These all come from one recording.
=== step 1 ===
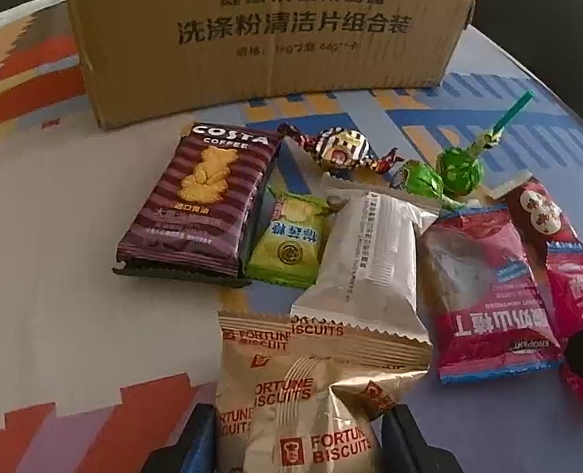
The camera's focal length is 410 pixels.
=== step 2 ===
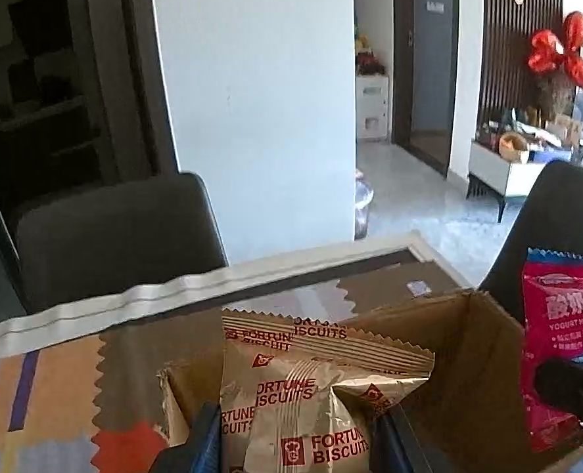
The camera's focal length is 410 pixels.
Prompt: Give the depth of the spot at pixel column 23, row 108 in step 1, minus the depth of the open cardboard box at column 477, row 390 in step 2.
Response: -0.046 m

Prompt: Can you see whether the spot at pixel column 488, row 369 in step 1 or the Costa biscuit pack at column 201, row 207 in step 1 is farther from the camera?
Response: the Costa biscuit pack at column 201, row 207 in step 1

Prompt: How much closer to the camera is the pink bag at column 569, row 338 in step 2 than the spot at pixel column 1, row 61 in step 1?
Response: 0.198 m

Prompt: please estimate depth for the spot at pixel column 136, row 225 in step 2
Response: 0.648 m

